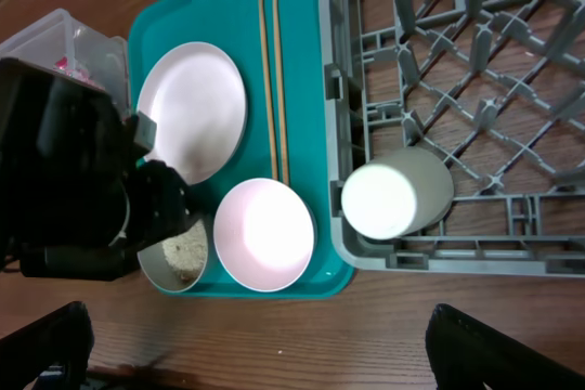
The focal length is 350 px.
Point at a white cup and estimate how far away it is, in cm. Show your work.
Position in the image: (391, 195)
Edge pixels: (380, 158), (412, 232)
Size in the image = sqrt((412 - 380)**2 + (232 - 158)**2) = 81 px
True size ~ 5.9 cm
Depth = focal length * true size / size in the image = 350 * 5.9 / 81 = 25.5 cm
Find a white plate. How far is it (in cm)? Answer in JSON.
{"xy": [191, 108], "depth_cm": 47.4}
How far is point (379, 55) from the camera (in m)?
0.342
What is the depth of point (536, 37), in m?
0.283
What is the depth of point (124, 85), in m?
0.540
